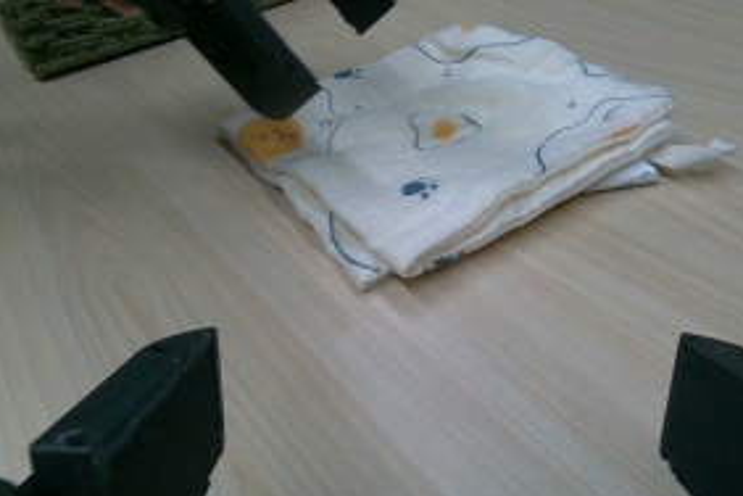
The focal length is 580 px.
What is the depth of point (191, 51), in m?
0.36
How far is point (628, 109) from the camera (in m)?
0.23
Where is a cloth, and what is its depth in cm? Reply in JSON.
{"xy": [454, 135], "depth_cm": 24.9}
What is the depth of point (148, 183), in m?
0.27
